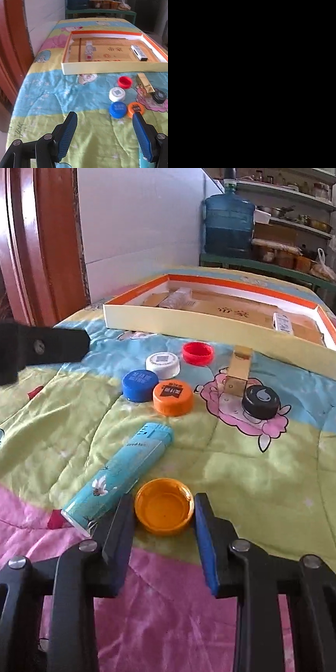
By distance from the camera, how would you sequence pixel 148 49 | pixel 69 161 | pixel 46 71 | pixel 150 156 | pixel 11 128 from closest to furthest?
pixel 150 156 → pixel 69 161 → pixel 11 128 → pixel 46 71 → pixel 148 49

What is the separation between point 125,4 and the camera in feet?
3.428

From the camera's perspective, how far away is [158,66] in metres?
0.252

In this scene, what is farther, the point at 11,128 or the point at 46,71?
the point at 46,71

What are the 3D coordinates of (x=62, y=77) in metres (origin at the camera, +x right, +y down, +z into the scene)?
(-0.050, -0.015, 0.265)

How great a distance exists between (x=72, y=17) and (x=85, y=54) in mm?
1820

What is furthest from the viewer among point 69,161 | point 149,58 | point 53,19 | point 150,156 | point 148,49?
point 53,19

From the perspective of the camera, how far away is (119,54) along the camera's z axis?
0.322 meters

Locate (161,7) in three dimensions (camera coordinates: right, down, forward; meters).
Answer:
(1.548, -1.668, 1.620)

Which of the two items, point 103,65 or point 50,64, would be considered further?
point 50,64

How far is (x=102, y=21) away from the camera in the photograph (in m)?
0.659

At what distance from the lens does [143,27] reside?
6.440ft

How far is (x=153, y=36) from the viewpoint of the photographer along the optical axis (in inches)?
73.88

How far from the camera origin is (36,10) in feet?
1.129

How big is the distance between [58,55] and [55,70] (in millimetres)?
80

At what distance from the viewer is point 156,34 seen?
6.485ft

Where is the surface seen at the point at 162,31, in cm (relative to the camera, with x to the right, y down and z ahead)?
(159.9, -114.7, 181.2)

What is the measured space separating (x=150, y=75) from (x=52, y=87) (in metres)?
0.240

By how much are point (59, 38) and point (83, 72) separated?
26.2 cm

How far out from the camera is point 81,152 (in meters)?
0.145

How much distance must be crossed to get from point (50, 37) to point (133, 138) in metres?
0.491

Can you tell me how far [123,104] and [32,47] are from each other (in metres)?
0.339

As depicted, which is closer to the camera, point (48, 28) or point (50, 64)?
point (50, 64)
